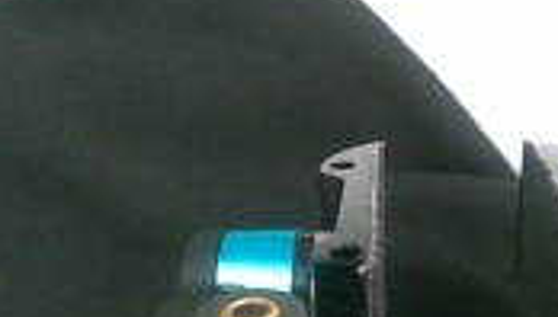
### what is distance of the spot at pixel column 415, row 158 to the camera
around 6.0 in

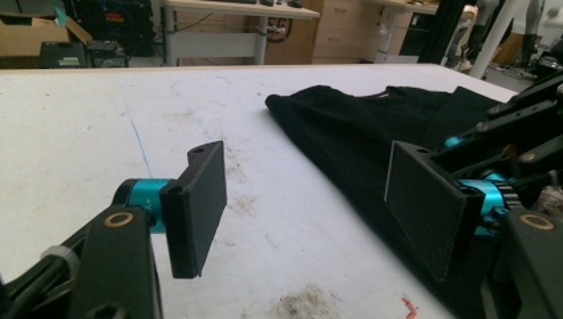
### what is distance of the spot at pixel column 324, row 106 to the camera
around 12.5 in

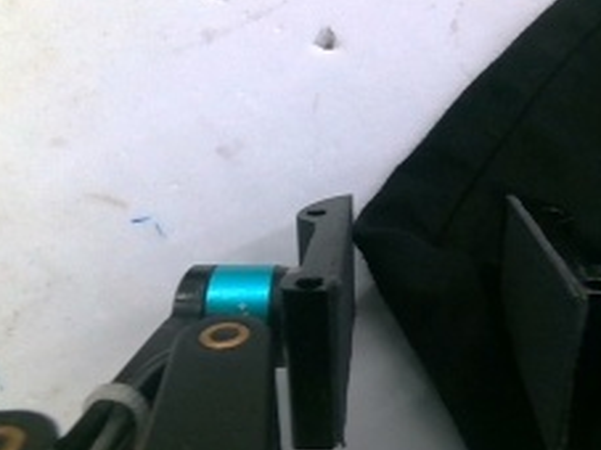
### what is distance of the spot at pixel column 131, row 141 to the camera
around 5.1 in

